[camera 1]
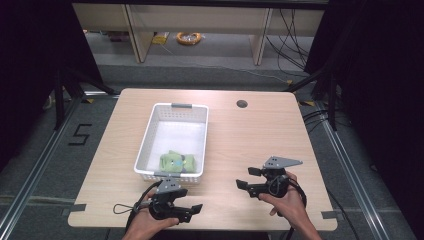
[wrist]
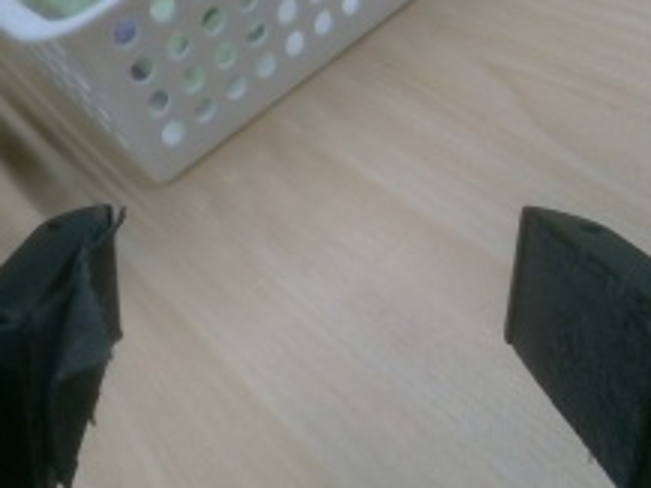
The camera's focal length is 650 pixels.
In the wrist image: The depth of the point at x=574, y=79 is 10 inches.
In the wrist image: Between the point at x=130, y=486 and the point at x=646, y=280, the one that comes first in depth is the point at x=646, y=280.
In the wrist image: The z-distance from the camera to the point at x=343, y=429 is 7 inches.
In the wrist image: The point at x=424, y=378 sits 7 inches from the camera.
